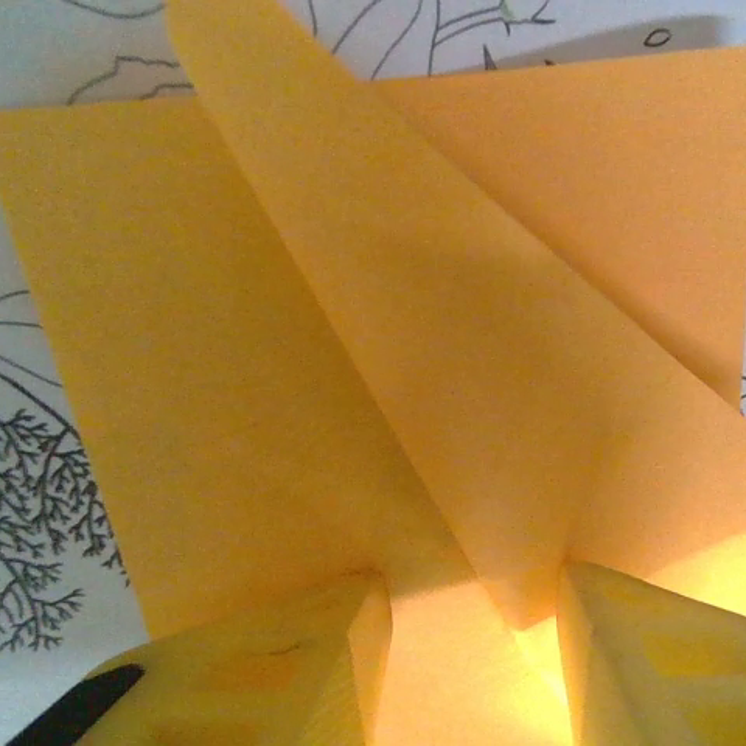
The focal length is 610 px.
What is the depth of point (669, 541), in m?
0.104
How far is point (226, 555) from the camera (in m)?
0.081
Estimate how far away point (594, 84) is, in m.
0.082
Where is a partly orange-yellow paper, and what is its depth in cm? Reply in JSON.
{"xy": [331, 366], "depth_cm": 7.9}
